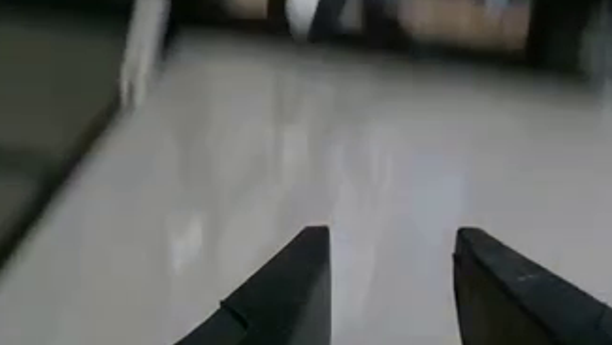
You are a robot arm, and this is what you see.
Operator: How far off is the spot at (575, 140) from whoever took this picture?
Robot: Roughly 50.2 centimetres.
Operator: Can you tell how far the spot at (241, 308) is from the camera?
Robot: Roughly 7.6 centimetres.
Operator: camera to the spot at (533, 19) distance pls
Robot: Roughly 56.1 centimetres.
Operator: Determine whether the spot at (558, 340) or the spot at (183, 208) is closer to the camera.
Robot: The spot at (558, 340).
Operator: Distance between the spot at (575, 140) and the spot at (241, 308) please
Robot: Roughly 48.9 centimetres.
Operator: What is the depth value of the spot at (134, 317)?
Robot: Roughly 34.6 centimetres.
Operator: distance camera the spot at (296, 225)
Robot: Roughly 40.9 centimetres.
